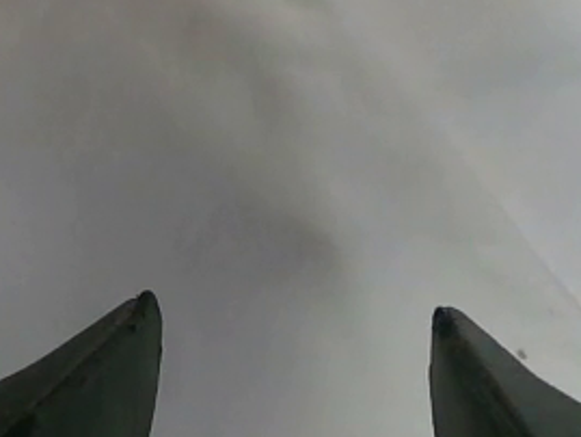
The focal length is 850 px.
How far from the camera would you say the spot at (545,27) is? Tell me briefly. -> The spot at (545,27) sits about 22.7 centimeters away.
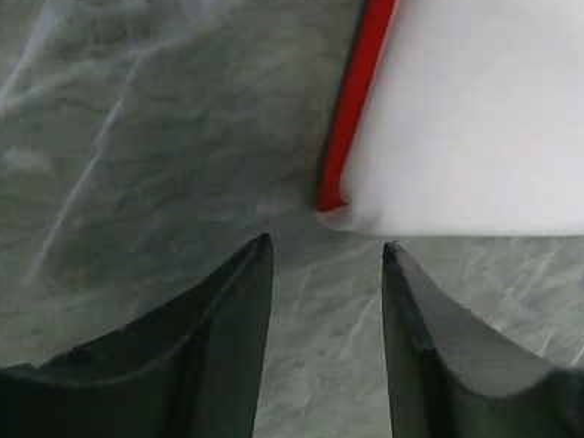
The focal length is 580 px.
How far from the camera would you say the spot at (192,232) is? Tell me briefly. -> The spot at (192,232) sits about 15.4 centimeters away.
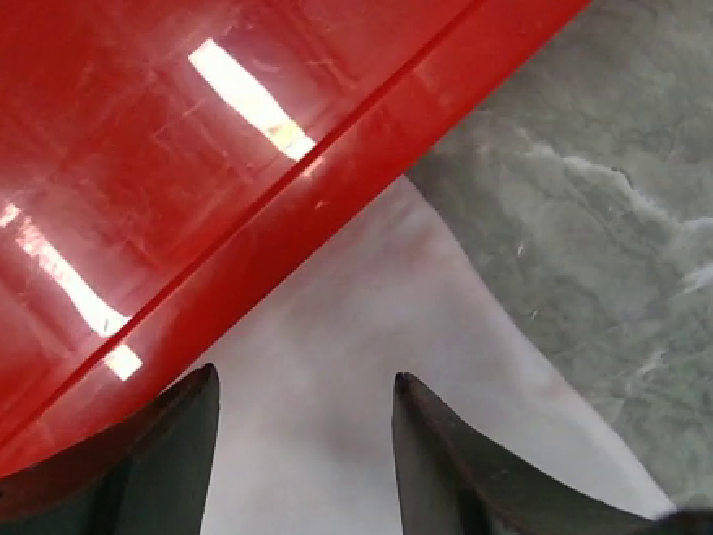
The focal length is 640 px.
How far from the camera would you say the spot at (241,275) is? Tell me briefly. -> The spot at (241,275) sits about 14.6 centimeters away.
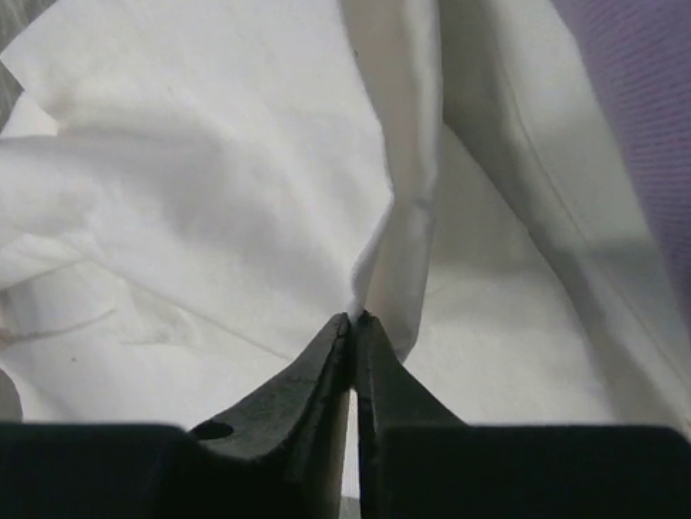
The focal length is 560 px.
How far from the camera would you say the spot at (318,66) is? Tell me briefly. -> The spot at (318,66) sits about 16.7 centimeters away.
